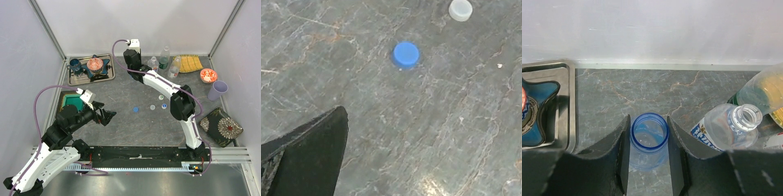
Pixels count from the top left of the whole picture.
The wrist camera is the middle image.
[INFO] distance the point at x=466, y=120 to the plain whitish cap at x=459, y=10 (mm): 156
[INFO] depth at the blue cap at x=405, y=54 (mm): 446
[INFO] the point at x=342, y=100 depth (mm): 426
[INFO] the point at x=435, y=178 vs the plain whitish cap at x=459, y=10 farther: plain whitish cap at x=459, y=10
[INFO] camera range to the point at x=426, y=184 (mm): 404
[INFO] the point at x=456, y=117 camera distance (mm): 436
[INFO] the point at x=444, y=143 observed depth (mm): 423
